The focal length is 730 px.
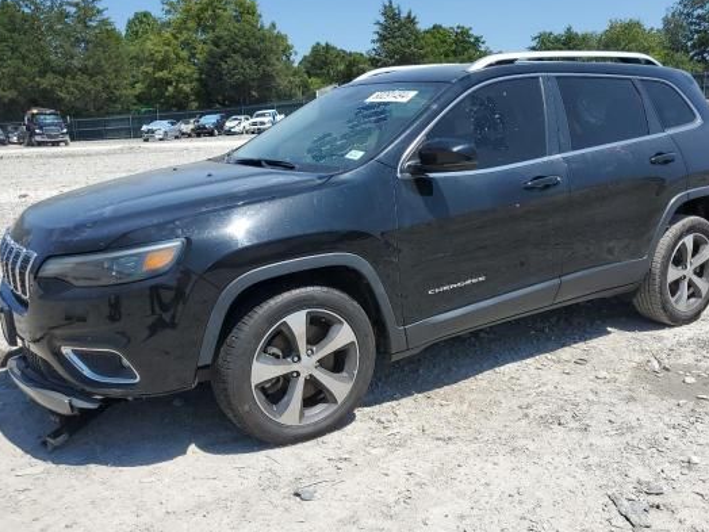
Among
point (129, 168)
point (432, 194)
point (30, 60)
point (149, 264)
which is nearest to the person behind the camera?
point (149, 264)

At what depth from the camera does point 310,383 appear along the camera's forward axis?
3.62 metres

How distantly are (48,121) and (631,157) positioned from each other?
45281mm

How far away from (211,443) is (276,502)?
26.1 inches

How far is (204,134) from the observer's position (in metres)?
51.6

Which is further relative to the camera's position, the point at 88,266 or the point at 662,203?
the point at 662,203

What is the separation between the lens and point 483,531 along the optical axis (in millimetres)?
2883

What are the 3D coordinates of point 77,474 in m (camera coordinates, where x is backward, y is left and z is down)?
(-3.41, 1.28, 0.96)

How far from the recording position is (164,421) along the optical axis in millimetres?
3906

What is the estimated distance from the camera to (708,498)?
304 centimetres

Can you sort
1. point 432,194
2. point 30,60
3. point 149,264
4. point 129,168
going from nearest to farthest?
point 149,264
point 432,194
point 129,168
point 30,60

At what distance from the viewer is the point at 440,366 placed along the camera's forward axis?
15.0 ft

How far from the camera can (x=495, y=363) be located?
4598mm

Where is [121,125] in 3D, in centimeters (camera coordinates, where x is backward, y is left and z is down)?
(-5697, 1811, -1093)

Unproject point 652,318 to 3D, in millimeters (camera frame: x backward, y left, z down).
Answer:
(-5070, -2086, 369)

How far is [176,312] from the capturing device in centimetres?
320

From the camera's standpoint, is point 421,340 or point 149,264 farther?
point 421,340

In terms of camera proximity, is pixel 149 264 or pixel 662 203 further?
pixel 662 203

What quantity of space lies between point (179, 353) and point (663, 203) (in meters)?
3.28

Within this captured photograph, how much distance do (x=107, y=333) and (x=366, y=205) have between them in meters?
1.33

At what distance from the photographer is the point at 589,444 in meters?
3.53

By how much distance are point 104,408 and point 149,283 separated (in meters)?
0.81

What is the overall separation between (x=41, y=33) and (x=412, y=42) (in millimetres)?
35464
